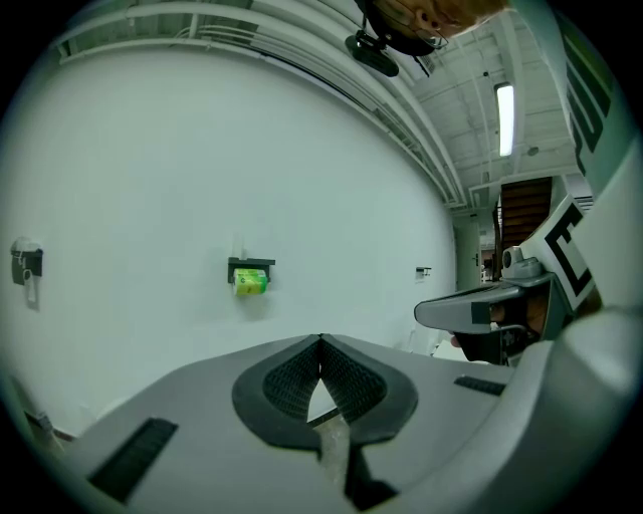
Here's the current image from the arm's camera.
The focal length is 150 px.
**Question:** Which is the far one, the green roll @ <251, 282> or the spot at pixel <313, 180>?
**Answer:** spot at pixel <313, 180>

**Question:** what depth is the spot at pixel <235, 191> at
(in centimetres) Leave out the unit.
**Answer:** 55.9

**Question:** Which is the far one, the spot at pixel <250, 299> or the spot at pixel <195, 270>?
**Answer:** spot at pixel <250, 299>

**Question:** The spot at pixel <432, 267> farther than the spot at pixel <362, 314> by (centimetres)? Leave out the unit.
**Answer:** 89.1

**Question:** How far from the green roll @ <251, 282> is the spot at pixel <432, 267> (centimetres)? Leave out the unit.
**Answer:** 225.1

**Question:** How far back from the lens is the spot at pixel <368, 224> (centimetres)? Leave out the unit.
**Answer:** 102.9

